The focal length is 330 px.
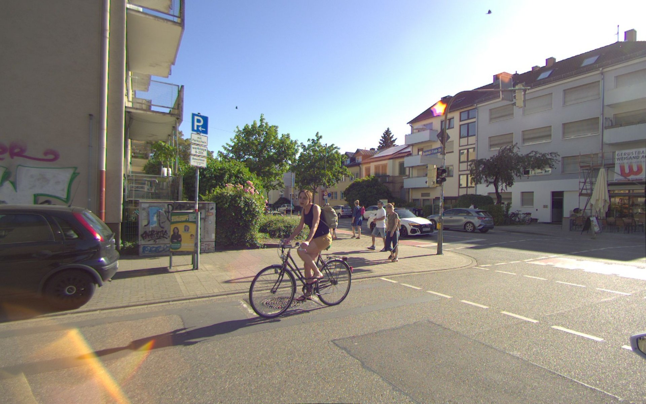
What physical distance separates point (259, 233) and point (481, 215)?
13833mm

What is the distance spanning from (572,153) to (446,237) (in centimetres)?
2020

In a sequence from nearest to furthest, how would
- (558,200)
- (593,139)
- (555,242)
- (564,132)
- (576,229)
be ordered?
(555,242) < (576,229) < (593,139) < (564,132) < (558,200)

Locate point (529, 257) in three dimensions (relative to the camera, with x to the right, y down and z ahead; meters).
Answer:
(6.24, 1.56, 10.12)

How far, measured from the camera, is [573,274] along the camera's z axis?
7.57 m

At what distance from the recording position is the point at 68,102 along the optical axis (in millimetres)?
8196

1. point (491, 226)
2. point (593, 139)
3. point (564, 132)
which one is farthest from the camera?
point (564, 132)

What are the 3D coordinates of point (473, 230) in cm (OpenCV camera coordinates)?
(889, 148, 1985)

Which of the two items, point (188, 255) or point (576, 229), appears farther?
point (576, 229)

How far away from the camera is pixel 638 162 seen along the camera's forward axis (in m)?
22.5

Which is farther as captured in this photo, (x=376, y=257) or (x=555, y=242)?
(x=555, y=242)

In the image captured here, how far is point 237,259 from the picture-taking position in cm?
867

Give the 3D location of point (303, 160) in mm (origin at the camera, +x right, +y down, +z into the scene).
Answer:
(-2888, -5756, 44597)

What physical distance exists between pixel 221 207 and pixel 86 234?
5093mm

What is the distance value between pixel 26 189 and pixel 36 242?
4.68m

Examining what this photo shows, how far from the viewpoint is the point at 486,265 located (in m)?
8.83

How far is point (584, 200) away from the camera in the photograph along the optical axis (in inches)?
1068

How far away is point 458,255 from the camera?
10.6 m

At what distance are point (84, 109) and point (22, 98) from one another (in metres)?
1.20

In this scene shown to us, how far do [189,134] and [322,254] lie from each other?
4470 millimetres

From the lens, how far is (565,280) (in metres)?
7.03

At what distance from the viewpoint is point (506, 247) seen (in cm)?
1251

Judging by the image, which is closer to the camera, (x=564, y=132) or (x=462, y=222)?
(x=462, y=222)
